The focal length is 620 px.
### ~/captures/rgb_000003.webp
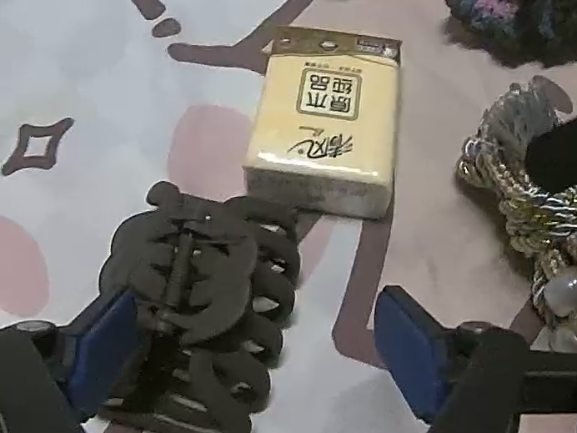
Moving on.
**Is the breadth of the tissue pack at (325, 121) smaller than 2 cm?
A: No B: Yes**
A

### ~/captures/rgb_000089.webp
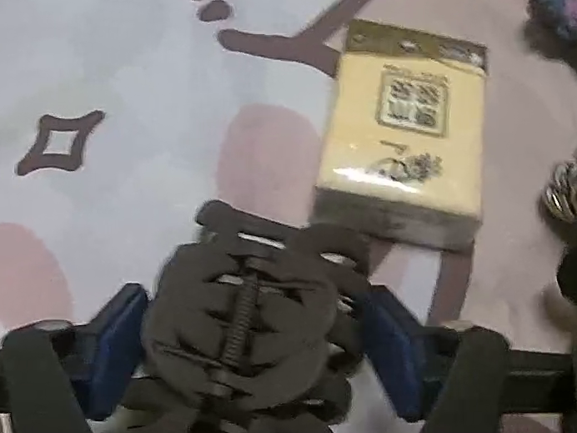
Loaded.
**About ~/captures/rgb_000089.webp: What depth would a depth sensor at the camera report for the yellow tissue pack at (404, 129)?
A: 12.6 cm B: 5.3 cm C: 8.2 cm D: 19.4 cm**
D

